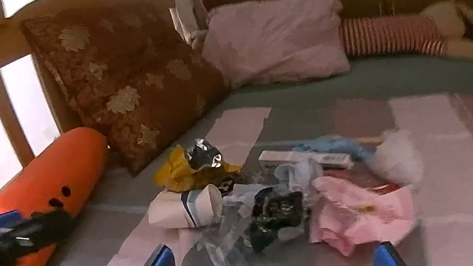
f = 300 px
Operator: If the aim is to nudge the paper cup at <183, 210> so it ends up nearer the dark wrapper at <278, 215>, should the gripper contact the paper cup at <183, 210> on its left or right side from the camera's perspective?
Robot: left
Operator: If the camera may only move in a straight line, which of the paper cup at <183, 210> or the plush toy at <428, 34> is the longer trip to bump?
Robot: the plush toy
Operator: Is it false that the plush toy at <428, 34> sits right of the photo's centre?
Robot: no
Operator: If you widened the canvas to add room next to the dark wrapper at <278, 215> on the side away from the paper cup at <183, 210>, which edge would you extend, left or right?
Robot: right
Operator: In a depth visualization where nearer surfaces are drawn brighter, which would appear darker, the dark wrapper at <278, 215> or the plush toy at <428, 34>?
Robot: the plush toy
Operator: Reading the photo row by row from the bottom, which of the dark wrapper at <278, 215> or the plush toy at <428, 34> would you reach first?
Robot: the dark wrapper
